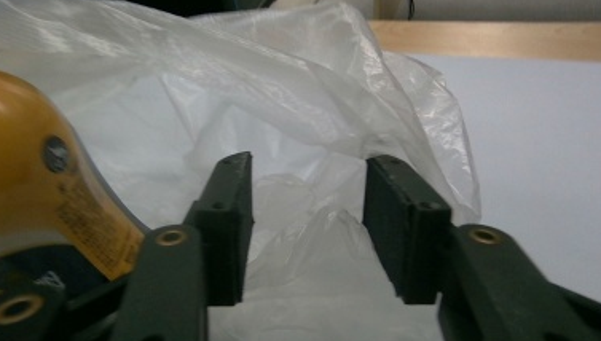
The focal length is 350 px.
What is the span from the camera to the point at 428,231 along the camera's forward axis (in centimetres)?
7.6

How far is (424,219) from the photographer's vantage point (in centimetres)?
7.5

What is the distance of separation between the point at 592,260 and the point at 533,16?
1790mm

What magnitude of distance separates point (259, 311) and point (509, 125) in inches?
7.34

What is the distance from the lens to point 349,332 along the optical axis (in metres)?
0.15

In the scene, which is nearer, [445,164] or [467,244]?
[467,244]

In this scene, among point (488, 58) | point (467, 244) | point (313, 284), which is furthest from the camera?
point (488, 58)

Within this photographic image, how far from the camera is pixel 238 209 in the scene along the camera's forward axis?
0.08 m

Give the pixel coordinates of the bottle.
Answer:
(16,177)

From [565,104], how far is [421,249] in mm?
210

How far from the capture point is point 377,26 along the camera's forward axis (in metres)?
0.37

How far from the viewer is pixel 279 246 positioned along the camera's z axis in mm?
186

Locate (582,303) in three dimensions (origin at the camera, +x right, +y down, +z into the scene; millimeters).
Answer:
(50, 24, 63)

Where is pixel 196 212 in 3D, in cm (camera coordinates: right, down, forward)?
(-2.3, 0.9, 7.5)

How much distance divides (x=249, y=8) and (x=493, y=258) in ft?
6.06

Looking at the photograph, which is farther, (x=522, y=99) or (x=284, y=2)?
(x=284, y=2)

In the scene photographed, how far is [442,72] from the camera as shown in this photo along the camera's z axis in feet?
0.86

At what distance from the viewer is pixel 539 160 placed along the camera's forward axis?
0.654ft
